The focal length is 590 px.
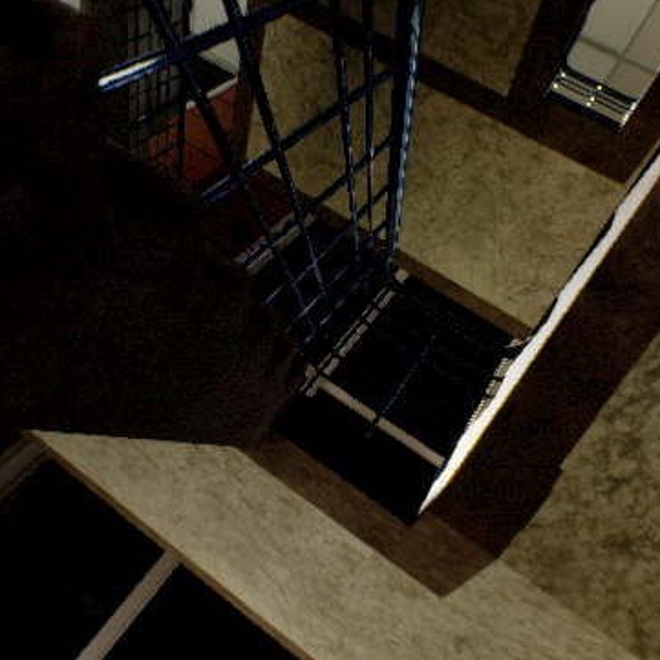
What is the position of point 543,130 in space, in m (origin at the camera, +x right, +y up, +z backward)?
(1.64, 1.54, -4.45)

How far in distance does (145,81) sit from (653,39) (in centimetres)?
716

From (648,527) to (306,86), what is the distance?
469 centimetres

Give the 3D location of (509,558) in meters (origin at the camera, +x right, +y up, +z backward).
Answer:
(0.55, -0.70, -1.87)

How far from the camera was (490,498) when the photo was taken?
185 centimetres

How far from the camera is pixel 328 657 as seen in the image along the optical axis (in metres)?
3.39

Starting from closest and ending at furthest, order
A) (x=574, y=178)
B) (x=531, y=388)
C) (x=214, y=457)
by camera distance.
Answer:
(x=531, y=388) < (x=214, y=457) < (x=574, y=178)

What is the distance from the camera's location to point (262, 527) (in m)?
2.77

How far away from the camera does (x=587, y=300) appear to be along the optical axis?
167 cm

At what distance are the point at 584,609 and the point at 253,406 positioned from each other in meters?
1.16

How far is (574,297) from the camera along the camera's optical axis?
65.9 inches

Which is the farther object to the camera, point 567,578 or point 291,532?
point 291,532

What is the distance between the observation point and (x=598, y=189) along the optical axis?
14.8ft

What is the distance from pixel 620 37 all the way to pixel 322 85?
5586 millimetres

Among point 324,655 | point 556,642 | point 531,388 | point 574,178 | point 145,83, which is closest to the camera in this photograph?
point 531,388

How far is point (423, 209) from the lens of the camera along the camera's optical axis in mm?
5467

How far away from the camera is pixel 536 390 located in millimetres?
1754

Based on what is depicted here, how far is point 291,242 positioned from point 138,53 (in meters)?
2.37

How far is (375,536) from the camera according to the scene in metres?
2.22

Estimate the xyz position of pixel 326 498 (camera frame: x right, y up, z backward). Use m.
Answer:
(-0.02, -0.63, -2.25)

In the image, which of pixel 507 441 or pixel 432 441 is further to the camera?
pixel 432 441

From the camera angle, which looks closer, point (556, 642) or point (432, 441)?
point (556, 642)

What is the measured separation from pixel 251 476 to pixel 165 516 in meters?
1.26
